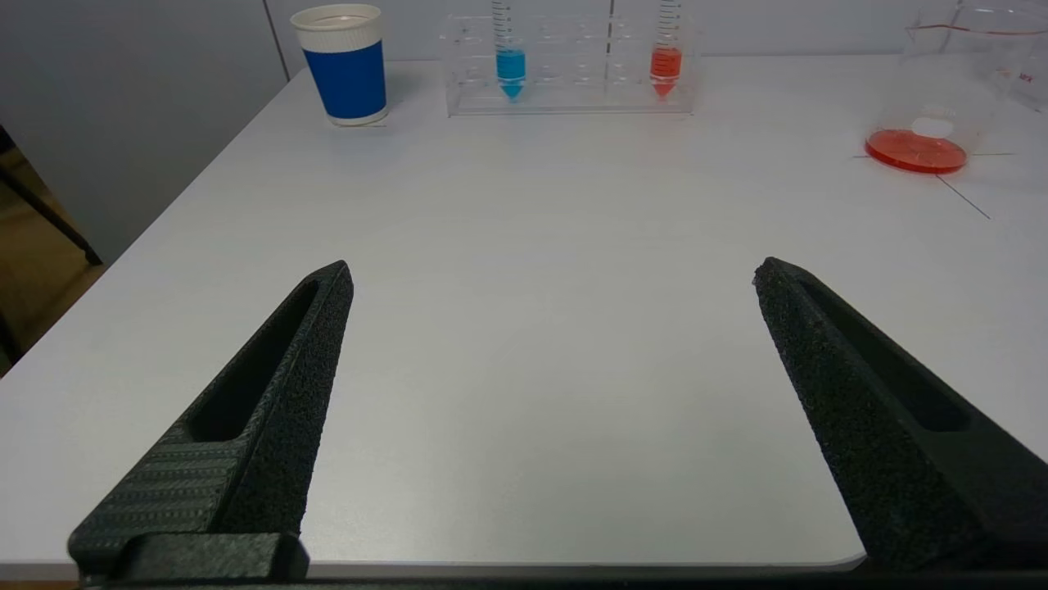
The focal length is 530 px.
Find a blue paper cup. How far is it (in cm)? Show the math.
Pixel: (340, 34)
Edge pixels: (310, 67), (382, 62)
Size in the image = sqrt((382 - 310)**2 + (67 - 62)**2) = 72 px
Physical size ~ 6.4 cm
Depth = focal length * physical size / size in the image = 530 * 6.4 / 72 = 47.1 cm
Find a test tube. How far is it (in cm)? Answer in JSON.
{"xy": [511, 62], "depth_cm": 50.0}
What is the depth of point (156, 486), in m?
0.07
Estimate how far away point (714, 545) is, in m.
0.21
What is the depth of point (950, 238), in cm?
35.4
